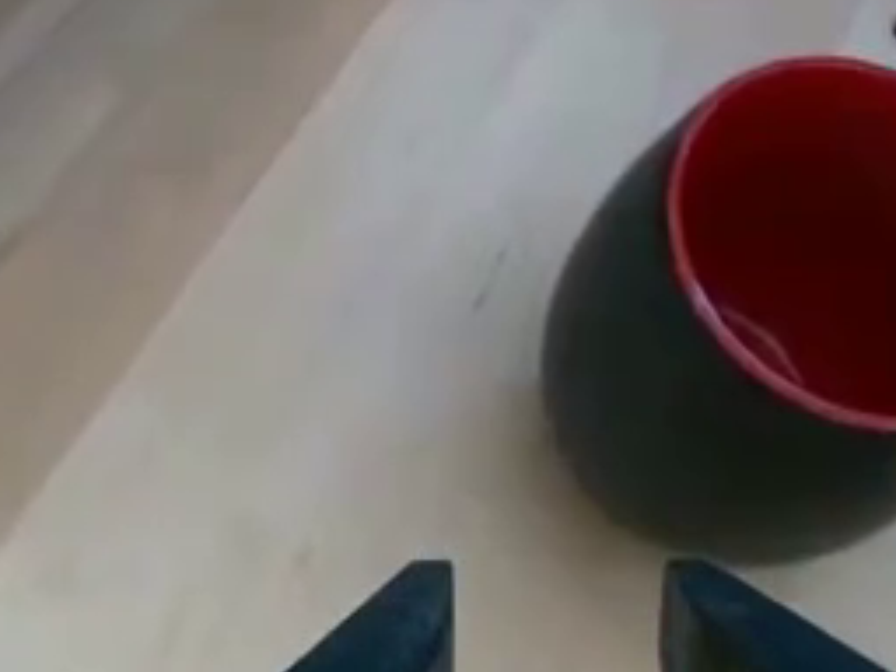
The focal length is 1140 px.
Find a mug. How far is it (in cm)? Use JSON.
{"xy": [813, 320], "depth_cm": 29.8}
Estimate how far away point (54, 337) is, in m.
0.306
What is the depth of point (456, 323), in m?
0.326
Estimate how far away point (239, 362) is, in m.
0.312
